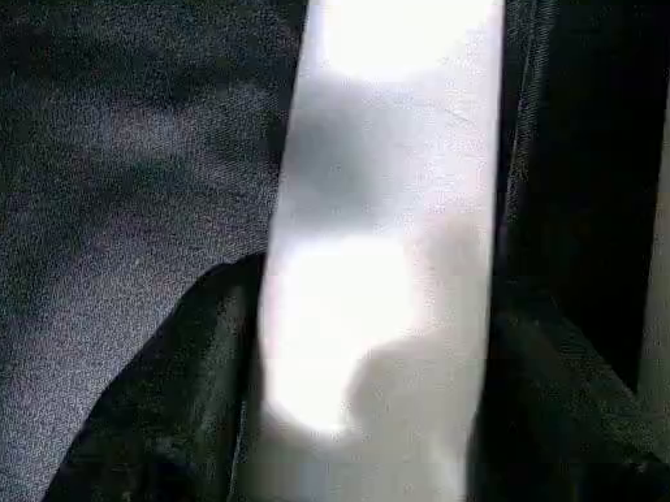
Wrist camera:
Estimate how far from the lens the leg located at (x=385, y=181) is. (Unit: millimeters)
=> Somewhere near 83 millimeters.
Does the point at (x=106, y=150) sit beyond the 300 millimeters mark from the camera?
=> No.
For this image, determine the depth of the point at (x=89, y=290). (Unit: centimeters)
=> It's roughly 12.6 centimeters from the lens.
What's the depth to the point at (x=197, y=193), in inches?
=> It's roughly 5.0 inches from the lens.
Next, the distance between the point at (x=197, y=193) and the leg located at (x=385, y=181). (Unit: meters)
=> roughly 0.062 meters
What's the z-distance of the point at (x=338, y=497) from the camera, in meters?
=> Close to 0.075 meters.
